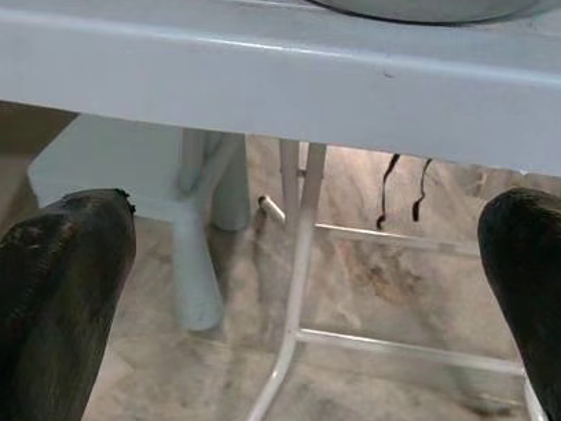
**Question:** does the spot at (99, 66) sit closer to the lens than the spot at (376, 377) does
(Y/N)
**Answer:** Y

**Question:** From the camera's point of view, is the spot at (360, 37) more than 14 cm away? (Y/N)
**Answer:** Y

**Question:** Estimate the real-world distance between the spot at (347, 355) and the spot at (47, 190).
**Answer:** About 54.1 cm

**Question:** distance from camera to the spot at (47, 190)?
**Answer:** About 84.3 cm

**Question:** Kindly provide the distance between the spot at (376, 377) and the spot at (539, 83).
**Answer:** About 78.3 cm

